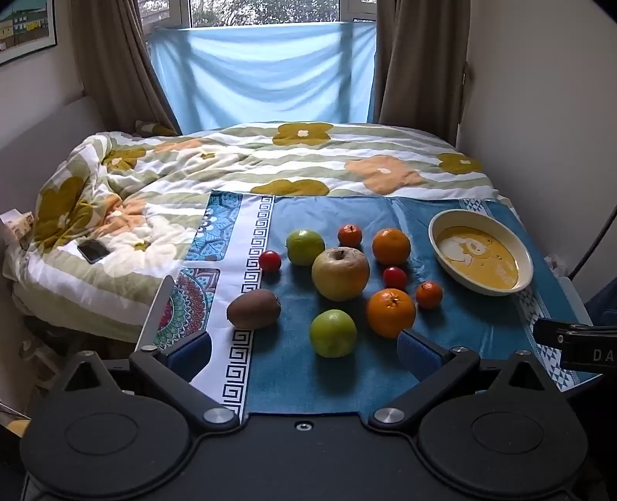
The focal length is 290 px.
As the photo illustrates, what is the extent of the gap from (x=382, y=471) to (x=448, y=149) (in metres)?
1.485

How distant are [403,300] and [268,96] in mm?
1591

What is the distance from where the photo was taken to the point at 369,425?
0.058 meters

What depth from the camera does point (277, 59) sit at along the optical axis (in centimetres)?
139.3

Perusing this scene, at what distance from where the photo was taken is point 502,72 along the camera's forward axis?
93.1cm

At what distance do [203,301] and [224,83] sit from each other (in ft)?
5.095

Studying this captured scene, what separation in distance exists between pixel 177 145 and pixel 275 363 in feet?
3.878

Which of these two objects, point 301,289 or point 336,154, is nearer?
point 301,289

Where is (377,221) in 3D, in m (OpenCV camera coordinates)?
(0.123, -0.052, 0.505)

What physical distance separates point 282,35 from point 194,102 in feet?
2.166

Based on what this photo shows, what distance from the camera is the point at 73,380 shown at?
0.202 feet

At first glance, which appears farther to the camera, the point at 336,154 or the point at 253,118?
the point at 253,118

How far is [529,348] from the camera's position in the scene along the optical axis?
0.305 meters

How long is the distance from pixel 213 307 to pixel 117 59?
1.716 meters

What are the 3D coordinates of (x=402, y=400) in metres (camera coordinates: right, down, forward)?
(0.025, 0.039, 0.066)

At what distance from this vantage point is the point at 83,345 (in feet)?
2.640

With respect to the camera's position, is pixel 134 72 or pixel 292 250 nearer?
pixel 292 250

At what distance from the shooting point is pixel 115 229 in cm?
81.6

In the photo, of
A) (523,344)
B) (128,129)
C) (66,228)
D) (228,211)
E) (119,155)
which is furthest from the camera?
(128,129)

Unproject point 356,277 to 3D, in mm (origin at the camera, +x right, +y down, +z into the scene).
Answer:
(58, 33, 347)

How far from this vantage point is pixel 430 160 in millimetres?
1124

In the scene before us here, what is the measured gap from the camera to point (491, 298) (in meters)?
0.372

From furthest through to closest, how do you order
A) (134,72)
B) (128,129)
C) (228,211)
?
(128,129) > (134,72) > (228,211)
